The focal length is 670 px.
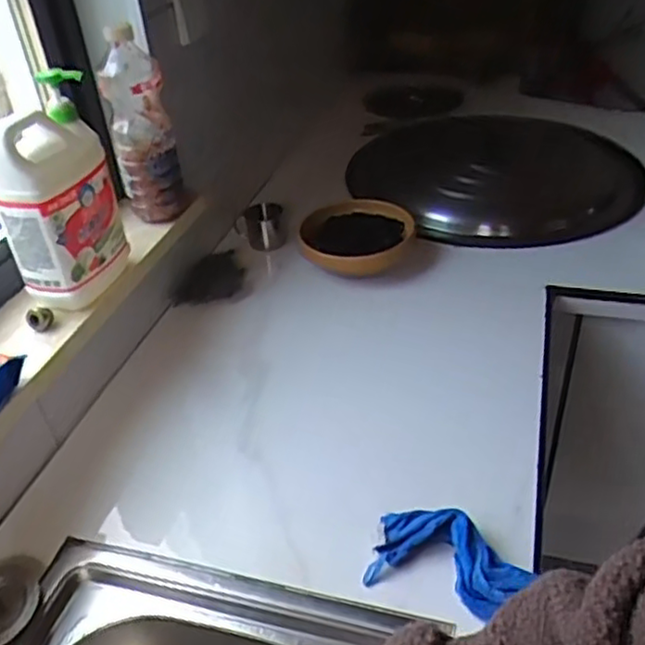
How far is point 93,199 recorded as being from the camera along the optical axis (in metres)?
0.83

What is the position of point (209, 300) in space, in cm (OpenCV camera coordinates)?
(-18.6, -3.6, 111.1)

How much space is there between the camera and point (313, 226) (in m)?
1.23

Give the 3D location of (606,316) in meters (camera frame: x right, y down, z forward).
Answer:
(0.456, -0.010, 1.082)

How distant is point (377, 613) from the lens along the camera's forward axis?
674 millimetres

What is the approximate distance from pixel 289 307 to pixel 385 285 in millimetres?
166

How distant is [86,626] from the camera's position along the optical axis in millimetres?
701

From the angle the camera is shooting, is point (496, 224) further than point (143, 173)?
Yes

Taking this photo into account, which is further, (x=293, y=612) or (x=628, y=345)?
(x=628, y=345)

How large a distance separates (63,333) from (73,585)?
303mm

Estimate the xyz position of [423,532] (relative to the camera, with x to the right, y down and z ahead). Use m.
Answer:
(0.107, 0.222, 0.713)

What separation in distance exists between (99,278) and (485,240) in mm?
682

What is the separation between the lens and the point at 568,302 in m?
1.08

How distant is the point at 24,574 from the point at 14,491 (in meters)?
0.10

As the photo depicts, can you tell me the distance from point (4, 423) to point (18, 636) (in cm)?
21.9

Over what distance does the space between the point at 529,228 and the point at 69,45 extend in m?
0.83

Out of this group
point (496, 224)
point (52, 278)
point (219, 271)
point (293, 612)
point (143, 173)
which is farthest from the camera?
point (496, 224)

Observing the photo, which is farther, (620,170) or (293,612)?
(620,170)

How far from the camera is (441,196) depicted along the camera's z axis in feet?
4.20

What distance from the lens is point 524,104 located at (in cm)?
165.5

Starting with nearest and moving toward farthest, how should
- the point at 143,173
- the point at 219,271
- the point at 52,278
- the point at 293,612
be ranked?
the point at 293,612
the point at 52,278
the point at 143,173
the point at 219,271

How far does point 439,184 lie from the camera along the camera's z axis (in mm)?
1288

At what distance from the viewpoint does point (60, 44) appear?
3.122ft
